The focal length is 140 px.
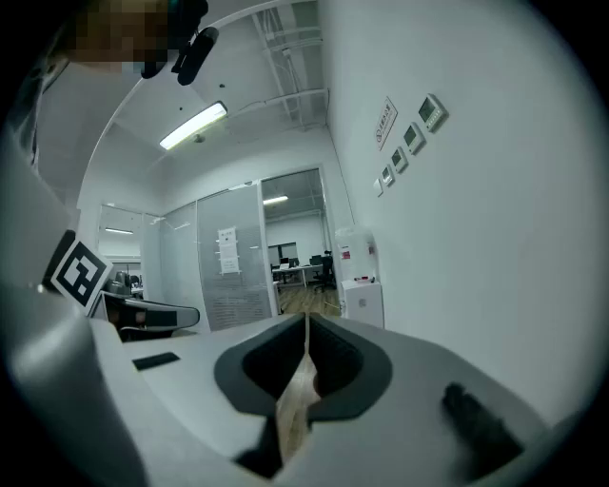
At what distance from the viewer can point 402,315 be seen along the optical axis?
0.689 m

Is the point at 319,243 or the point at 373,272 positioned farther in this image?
the point at 319,243

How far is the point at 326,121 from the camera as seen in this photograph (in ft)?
6.214

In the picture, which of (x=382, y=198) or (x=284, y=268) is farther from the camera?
(x=284, y=268)

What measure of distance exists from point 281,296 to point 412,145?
14.933ft

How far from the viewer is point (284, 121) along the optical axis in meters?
2.048

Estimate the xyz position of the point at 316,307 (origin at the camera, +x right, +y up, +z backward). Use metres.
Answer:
(0.175, -1.416, -2.979)

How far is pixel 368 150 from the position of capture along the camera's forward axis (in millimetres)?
795

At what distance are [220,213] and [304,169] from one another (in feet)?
4.900

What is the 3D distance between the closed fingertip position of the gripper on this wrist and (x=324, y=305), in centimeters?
322.8

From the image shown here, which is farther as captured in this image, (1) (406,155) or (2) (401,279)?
(2) (401,279)

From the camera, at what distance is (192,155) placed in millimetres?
2331

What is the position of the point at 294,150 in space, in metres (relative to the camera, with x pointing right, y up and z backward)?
(-0.215, 1.437, -2.003)

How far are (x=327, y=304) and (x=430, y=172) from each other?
3148mm

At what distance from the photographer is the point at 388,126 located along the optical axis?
498 millimetres

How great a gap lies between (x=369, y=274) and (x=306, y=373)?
1125mm

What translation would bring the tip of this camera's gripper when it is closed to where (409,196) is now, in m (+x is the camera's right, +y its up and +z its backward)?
(0.430, 0.248, -0.407)

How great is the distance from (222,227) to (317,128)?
2.218m

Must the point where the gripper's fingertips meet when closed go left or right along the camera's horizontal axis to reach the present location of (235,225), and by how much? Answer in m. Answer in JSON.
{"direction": "left", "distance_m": 1.090}

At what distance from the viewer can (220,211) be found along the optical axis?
6.816ft

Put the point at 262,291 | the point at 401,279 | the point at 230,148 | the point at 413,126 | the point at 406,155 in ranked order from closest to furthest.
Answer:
the point at 413,126 → the point at 406,155 → the point at 401,279 → the point at 262,291 → the point at 230,148

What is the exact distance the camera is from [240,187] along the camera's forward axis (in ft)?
6.779

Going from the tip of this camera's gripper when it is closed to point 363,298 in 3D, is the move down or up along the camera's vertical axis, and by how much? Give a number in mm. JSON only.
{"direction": "down", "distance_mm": 365}

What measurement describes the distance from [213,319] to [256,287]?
3.422 ft

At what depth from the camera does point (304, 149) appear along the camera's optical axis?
1.981 meters

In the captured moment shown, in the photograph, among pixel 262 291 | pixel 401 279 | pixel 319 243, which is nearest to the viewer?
pixel 401 279

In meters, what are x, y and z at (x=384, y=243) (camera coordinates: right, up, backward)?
(0.494, -0.006, -0.863)
